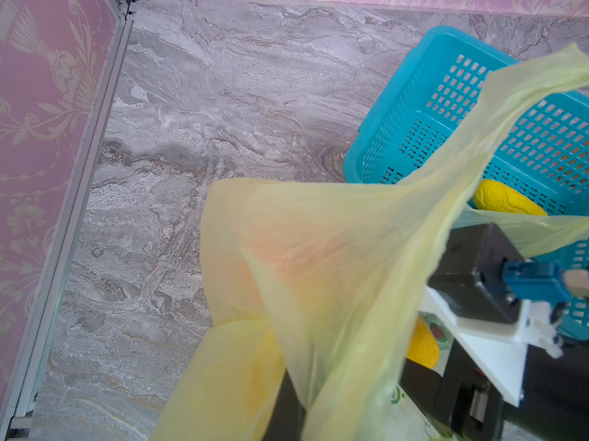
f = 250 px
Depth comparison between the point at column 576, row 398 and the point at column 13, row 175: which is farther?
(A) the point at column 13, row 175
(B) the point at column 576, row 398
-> A
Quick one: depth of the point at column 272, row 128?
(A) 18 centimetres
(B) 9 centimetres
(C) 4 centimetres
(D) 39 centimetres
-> D
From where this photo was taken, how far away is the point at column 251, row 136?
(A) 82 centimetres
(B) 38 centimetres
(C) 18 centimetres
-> B
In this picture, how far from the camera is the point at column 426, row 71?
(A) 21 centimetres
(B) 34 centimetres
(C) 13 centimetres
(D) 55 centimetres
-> B
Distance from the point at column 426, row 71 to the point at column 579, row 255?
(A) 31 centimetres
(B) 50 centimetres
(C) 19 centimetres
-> A
